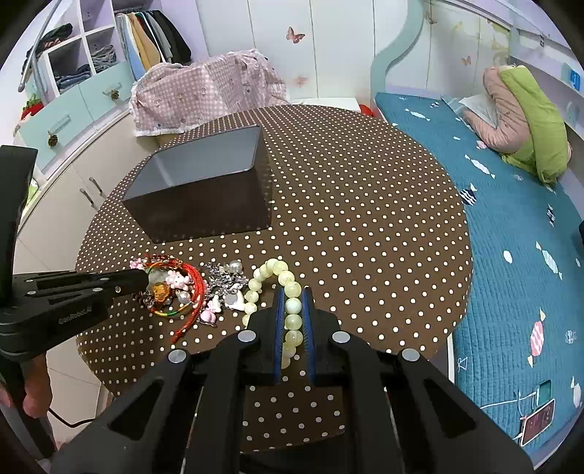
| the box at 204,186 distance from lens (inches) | 7 |
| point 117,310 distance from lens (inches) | 7 |
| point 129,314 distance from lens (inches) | 7 |
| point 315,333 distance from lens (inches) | 3 |
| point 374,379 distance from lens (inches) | 2 |
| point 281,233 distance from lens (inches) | 8 |
